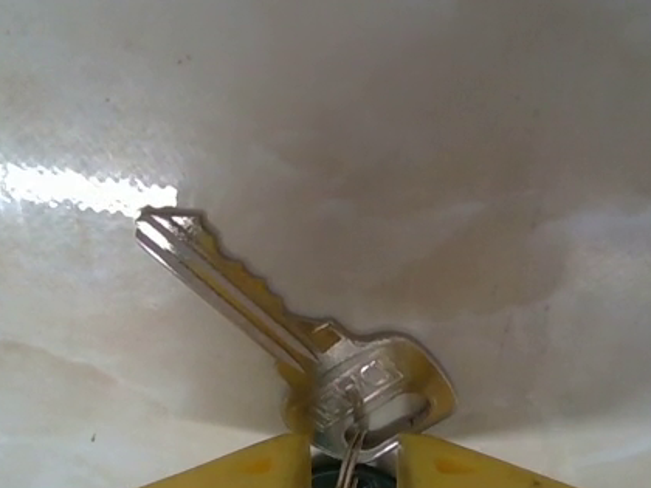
Input: Is the gap between the camera and the flat silver metal key at pixel (245,296) smaller than 0.04 m? Return a boolean.
Output: False
Input: Looking at this photo, what's the depth of the surface at (95,72)? Roughly is fine. Tell me briefly.
Output: I'd estimate 0.07 m.
Input: Do you think the surface at (307,61) or the surface at (571,448) is closer to the camera? Tell me briefly.
Output: Pretty sure it's the surface at (307,61).
Input: From this vantage point, how far off is the surface at (64,332)? Roughly is fine. Tell me briefly.
Output: Maybe 0.09 m.
